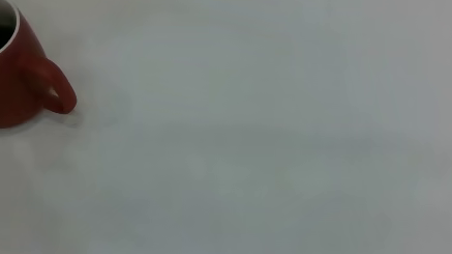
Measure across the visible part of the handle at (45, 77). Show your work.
True span ≈ 6.0 cm
Edge pixels: (32, 56), (67, 112)
Span in pixels = √((67 − 32)² + (112 − 56)²) = 66 px
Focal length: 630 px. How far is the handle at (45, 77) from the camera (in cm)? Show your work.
Depth = focal length × true span ÷ span in pixels = 630 × 6.0 ÷ 66 = 57.3 cm
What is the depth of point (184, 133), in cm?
57.7
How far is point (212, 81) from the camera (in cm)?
60.7
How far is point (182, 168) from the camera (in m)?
0.557
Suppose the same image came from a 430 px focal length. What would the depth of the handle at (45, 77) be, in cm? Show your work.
Depth = focal length × true span ÷ span in pixels = 430 × 6.0 ÷ 66 = 39.1 cm
